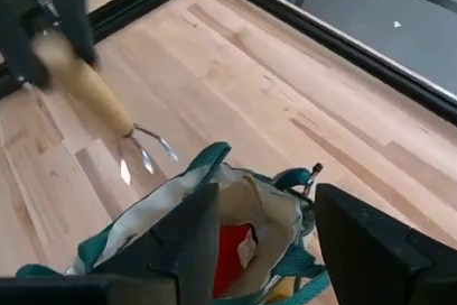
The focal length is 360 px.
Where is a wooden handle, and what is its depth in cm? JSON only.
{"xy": [73, 76], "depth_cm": 16.1}
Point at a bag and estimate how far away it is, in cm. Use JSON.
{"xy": [260, 202], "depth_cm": 30.6}
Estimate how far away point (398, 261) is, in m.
0.062
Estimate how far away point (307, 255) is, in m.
0.245
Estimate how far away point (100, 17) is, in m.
0.725
